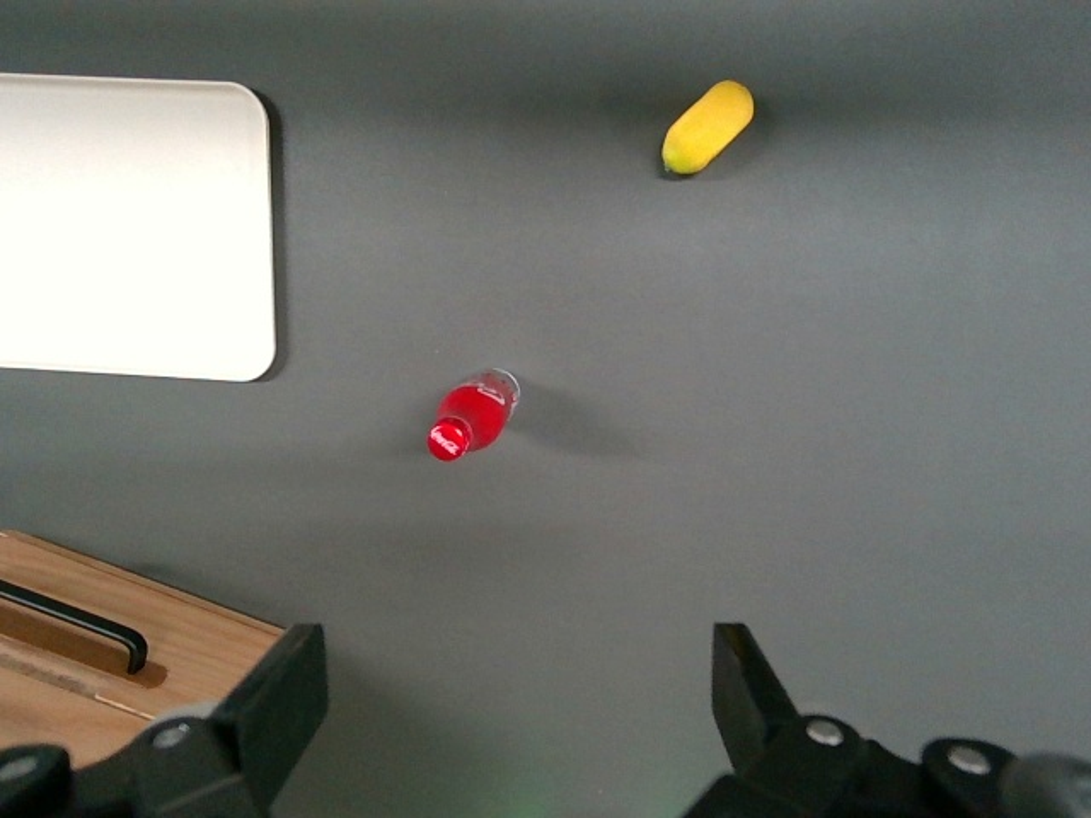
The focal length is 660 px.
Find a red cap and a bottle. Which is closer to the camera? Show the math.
Red cap: at (449, 438), depth ≈ 44.2 cm
Bottle: at (474, 409), depth ≈ 48.9 cm
Depths: 44.2 < 48.9
Closer to the camera: red cap
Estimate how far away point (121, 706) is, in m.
0.565
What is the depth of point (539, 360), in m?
0.612
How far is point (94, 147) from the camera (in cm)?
59.5
